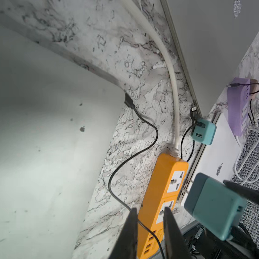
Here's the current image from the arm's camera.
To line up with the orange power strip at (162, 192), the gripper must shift right.
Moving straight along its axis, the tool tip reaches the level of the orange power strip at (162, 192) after 0.098 meters.
